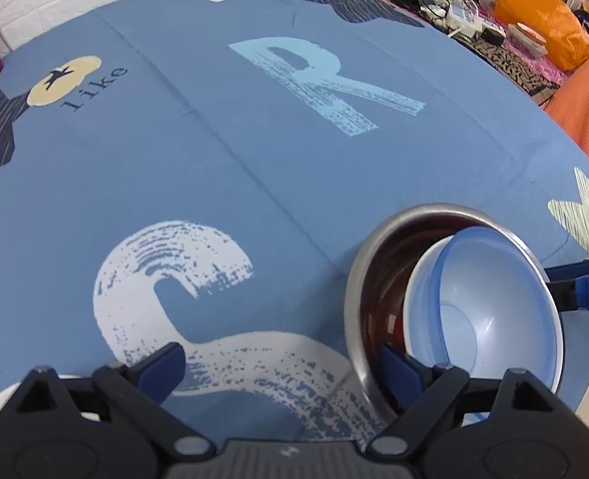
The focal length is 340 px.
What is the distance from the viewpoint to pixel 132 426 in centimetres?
6.5

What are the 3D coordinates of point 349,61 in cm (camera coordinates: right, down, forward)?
(6.2, -20.5, 34.7)

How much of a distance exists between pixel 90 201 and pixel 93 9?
533mm

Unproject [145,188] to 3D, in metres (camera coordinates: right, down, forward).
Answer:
(-0.108, -0.038, 0.227)

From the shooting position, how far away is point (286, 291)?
198 millimetres

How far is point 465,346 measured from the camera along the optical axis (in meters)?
0.17

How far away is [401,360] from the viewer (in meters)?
0.12

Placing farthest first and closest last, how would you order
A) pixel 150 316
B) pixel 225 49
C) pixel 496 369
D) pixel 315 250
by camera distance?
1. pixel 225 49
2. pixel 315 250
3. pixel 150 316
4. pixel 496 369

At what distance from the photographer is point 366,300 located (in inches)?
6.24

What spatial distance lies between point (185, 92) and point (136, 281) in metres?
0.19

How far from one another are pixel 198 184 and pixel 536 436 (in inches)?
9.24

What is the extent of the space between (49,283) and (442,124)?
14.46 inches

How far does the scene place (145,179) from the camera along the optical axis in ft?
0.76

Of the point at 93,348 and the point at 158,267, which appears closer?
the point at 93,348

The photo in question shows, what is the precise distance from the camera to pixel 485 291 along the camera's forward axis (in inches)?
6.58

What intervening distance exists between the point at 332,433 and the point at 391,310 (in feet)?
0.24

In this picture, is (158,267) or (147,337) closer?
(147,337)

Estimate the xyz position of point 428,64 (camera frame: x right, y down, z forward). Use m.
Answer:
(0.173, -0.232, 0.374)

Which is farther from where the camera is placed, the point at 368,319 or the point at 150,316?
the point at 150,316

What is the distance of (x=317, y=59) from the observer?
0.34 m

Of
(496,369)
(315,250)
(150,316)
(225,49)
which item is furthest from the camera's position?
(225,49)

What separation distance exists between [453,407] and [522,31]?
3.799 ft

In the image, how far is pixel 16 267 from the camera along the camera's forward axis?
0.18m
